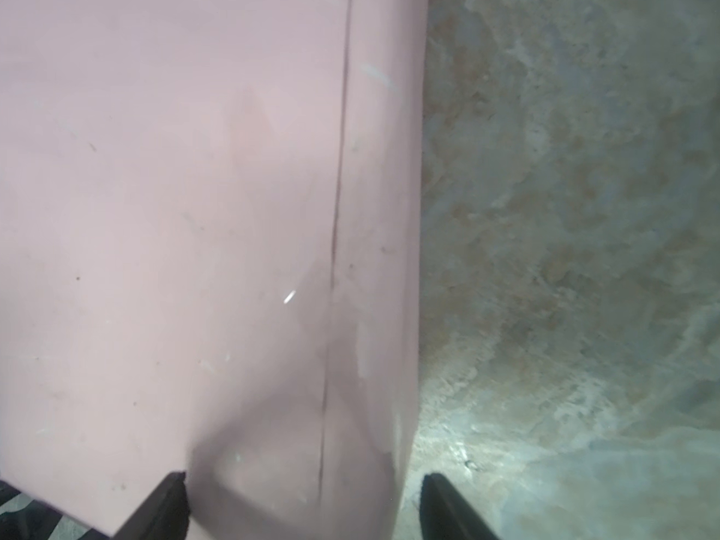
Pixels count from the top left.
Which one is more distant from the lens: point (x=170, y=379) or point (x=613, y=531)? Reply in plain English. It's point (x=613, y=531).
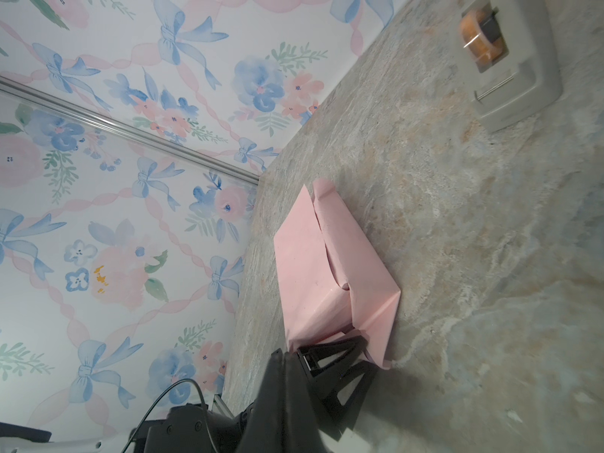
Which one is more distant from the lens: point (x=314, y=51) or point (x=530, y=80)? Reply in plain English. It's point (x=314, y=51).
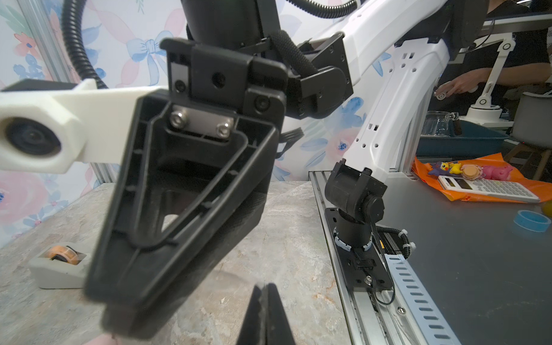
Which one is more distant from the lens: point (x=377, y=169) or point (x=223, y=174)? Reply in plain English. It's point (x=377, y=169).
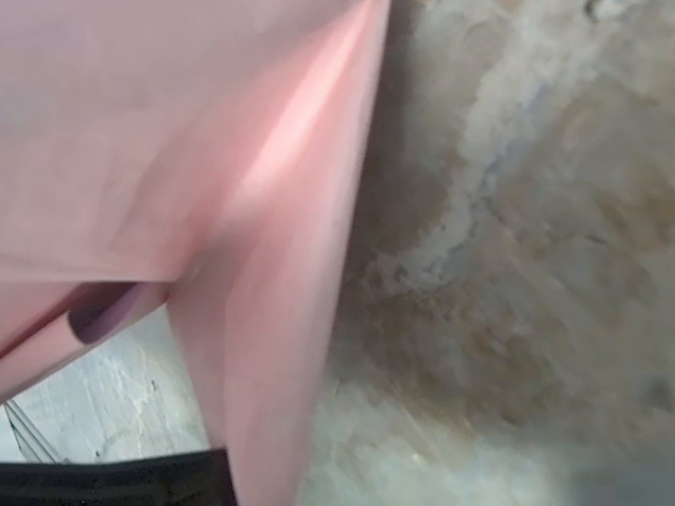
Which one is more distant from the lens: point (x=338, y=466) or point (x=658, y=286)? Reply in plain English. It's point (x=338, y=466).
